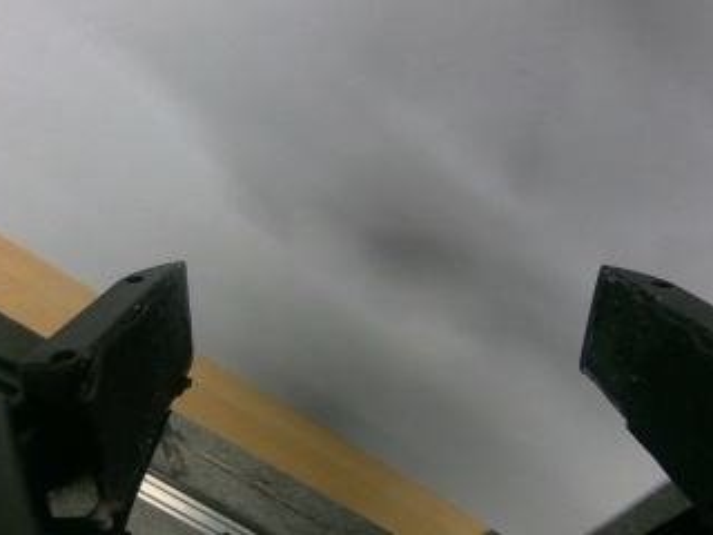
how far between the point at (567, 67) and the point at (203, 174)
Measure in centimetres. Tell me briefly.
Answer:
The point at (567, 67) and the point at (203, 174) are 9.9 cm apart.
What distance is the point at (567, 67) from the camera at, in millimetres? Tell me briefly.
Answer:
From where the picture was taken, the point at (567, 67) is about 121 mm away.
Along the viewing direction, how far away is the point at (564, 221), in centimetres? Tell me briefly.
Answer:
Relative to the camera, the point at (564, 221) sits at a depth of 14.0 cm.
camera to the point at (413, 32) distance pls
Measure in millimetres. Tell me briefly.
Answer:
The point at (413, 32) has a depth from the camera of 118 mm.
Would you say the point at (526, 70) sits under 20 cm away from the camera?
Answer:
Yes.
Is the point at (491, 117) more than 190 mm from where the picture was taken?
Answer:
No.
